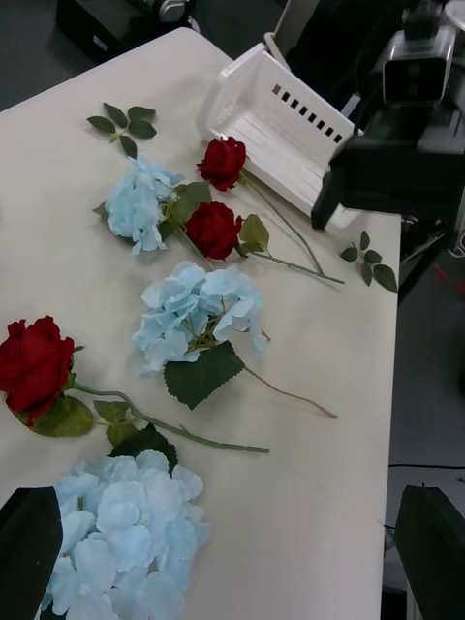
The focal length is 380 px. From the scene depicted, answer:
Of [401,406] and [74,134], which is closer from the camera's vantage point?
[74,134]

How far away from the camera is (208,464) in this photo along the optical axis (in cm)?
41.8

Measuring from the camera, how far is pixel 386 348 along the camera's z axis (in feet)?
2.232

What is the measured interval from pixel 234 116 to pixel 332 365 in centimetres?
56.4

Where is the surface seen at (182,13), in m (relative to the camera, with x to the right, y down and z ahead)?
(-0.253, -1.580, 1.992)

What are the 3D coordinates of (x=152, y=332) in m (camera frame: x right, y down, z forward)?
(-0.082, 0.024, 0.400)

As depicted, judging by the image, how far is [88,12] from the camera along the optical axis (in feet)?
5.914

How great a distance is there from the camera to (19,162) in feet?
1.632

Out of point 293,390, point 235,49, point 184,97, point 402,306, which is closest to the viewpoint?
point 293,390

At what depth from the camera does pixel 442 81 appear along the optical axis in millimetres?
273

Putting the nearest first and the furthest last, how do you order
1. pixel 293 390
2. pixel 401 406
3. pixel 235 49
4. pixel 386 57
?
pixel 386 57
pixel 293 390
pixel 401 406
pixel 235 49

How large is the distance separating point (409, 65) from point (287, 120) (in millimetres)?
628

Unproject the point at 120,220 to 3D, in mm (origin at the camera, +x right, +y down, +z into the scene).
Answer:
(-140, -115, 485)

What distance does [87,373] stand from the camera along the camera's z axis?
0.405 m

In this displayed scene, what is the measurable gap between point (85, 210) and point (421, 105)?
0.408 meters

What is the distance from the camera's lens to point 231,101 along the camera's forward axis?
77.2cm

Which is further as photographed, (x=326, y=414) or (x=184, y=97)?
(x=184, y=97)

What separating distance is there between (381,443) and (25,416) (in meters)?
0.474

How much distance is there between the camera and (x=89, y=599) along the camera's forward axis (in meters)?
0.240

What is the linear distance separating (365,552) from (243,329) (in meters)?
0.316

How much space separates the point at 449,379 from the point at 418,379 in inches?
10.80

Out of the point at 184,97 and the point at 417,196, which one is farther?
the point at 184,97

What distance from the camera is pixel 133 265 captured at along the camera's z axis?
1.650 ft
